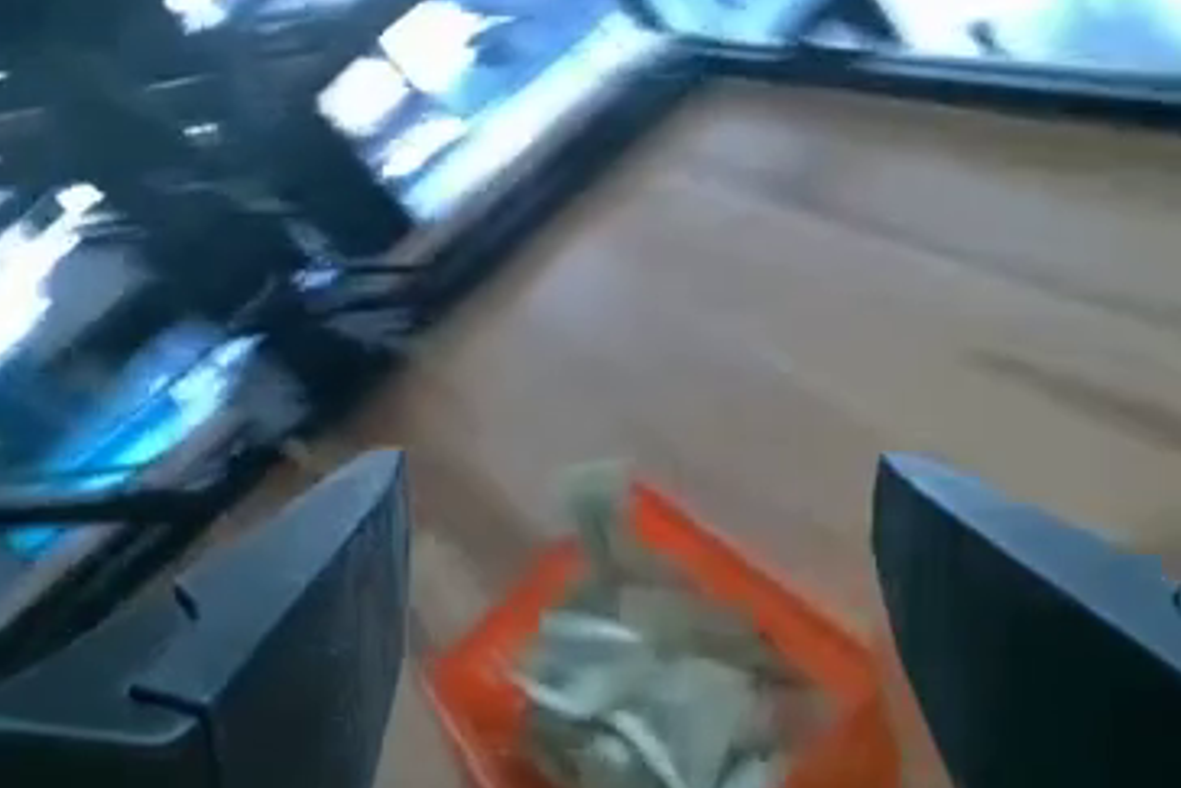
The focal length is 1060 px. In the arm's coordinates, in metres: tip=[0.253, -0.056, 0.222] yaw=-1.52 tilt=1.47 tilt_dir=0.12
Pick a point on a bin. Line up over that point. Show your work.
Bin: at (660, 682)
Going straight down, the gripper lands: below the picture
Gap right in the picture ≈ -0.097 m
Gap up in the picture ≈ 0.159 m
Picture right, in the arm's axes = (cos(yaw), sin(yaw)) = (cos(-1.52), sin(-1.52)) = (0.051, -0.999)
Picture up, in the arm's axes = (-sin(yaw), cos(yaw)) = (0.999, 0.051)
Move = gap right * picture right + gap up * picture up = -0.097 * (0.051, -0.999) + 0.159 * (0.999, 0.051) = (0.154, 0.105) m
Goal = tip + move = (0.253, -0.056) + (0.154, 0.105) = (0.407, 0.049) m
Distance to move = sqrt(0.154^2 + 0.105^2) = 0.186 m
Lined up before moving (within 0.02 m)? 0.186 >= 0.02, so no
